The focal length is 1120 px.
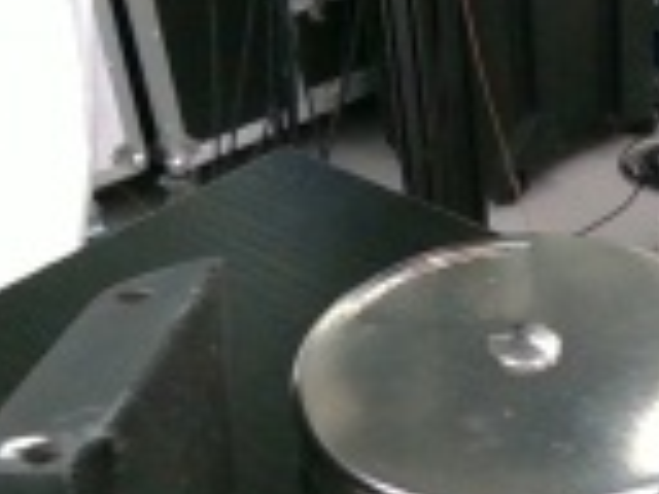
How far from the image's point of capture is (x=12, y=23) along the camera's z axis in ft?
5.589

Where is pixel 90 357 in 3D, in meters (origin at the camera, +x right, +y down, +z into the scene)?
(-0.017, 0.008, 0.083)

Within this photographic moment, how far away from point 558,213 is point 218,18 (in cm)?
68.1

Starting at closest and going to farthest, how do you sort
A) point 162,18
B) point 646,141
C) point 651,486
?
point 651,486, point 162,18, point 646,141

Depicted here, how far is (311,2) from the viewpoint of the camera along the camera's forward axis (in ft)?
6.728

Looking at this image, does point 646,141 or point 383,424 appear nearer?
point 383,424

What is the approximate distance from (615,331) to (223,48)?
1.952 metres

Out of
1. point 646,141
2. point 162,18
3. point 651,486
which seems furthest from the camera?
point 646,141

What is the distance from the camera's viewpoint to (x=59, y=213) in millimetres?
1831

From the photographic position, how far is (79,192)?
6.021 feet

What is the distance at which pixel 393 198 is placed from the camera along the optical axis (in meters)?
0.287

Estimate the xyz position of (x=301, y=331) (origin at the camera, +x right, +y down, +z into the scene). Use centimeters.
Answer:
(-0.5, 1.8, 24.2)

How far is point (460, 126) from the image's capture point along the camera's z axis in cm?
137.8

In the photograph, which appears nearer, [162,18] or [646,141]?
[162,18]

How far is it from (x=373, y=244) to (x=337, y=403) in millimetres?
187

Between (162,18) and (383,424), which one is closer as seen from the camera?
(383,424)

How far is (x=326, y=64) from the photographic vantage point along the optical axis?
2119 mm

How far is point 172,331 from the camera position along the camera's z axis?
87 millimetres

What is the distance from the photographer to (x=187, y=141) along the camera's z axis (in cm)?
204.1

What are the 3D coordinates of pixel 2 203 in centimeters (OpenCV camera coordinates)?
(-49.5, -6.6, 177.7)

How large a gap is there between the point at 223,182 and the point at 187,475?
0.221m

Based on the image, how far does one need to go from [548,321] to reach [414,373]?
0.79 inches
